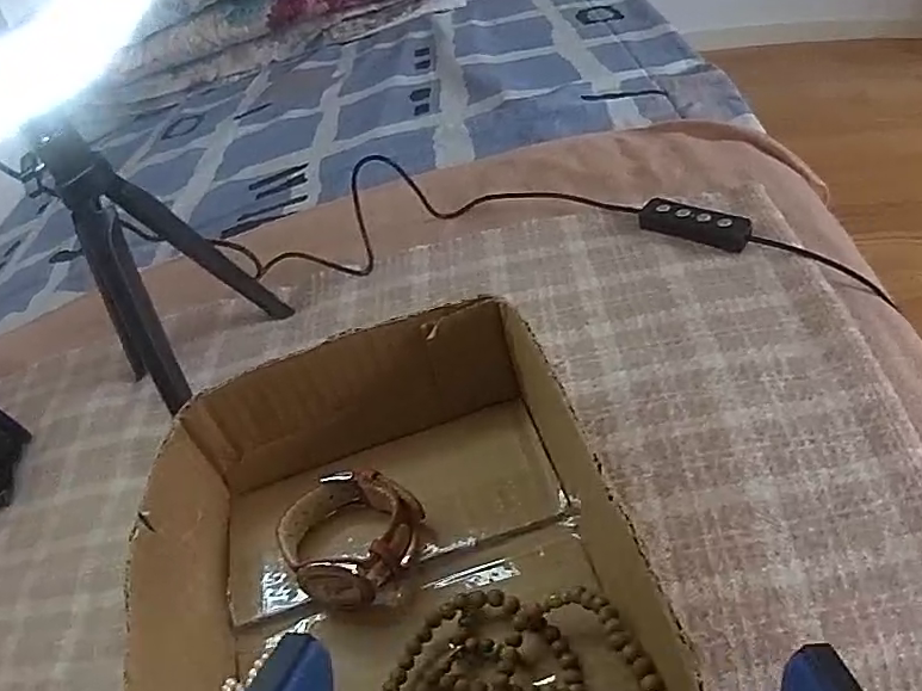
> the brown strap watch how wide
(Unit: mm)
58 mm
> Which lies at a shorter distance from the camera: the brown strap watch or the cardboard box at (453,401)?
the brown strap watch
